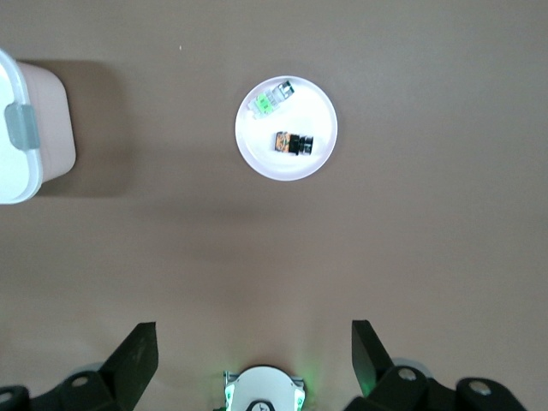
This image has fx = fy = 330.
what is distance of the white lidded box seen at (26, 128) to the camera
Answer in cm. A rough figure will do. 48 cm
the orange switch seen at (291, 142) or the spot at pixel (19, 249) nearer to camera The orange switch seen at (291, 142)
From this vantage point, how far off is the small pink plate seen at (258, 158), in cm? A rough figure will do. 63 cm
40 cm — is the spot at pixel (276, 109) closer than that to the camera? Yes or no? No
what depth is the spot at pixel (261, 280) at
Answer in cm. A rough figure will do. 70 cm
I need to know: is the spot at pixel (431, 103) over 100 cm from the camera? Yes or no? No
